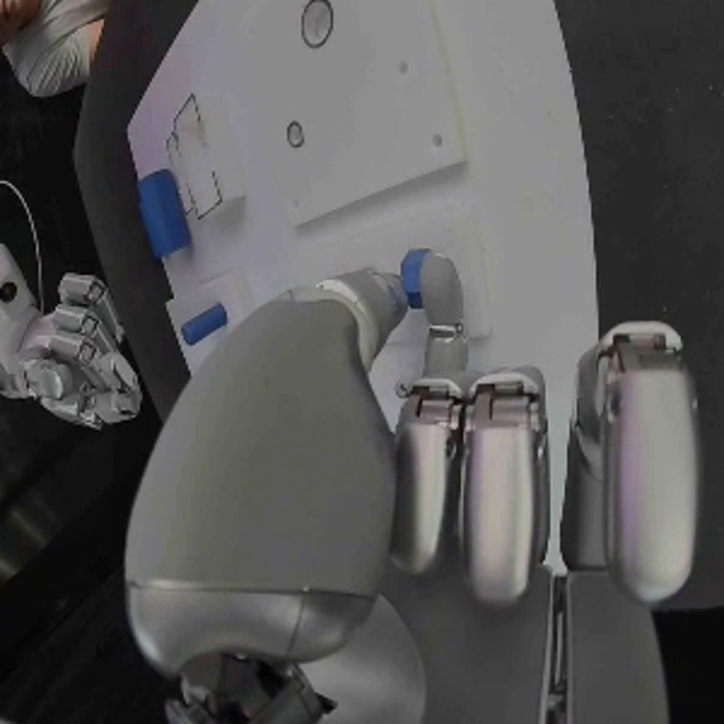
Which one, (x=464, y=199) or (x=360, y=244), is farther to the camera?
(x=360, y=244)

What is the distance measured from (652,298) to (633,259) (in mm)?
17

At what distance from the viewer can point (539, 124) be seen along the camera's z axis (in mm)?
103

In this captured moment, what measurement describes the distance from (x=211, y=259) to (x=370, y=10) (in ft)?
0.66

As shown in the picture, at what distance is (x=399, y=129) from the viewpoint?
130 mm

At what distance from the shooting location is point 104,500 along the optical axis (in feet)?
2.98

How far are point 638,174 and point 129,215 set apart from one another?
1.579 feet

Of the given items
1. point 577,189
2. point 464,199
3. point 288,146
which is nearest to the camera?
point 577,189

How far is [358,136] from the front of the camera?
0.14 m

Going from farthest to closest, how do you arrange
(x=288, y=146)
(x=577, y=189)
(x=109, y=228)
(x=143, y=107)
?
(x=109, y=228) > (x=143, y=107) > (x=288, y=146) > (x=577, y=189)

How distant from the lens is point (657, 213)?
9.2cm

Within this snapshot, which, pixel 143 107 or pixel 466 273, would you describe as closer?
pixel 466 273

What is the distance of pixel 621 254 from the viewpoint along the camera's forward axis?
0.11 meters

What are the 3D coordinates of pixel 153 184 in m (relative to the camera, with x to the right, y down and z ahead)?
(-0.176, -0.116, 0.226)

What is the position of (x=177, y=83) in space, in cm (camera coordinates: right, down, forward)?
(-15.1, -17.5, 20.0)

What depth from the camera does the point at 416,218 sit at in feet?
0.48

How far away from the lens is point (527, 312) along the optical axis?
13.7 centimetres

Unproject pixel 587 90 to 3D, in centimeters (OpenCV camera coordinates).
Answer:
(8.7, -8.4, 9.0)

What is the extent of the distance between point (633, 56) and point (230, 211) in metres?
0.25

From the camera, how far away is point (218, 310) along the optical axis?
0.25 m

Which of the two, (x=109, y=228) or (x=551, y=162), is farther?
(x=109, y=228)

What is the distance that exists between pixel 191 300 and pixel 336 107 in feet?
0.69

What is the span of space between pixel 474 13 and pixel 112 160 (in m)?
0.44
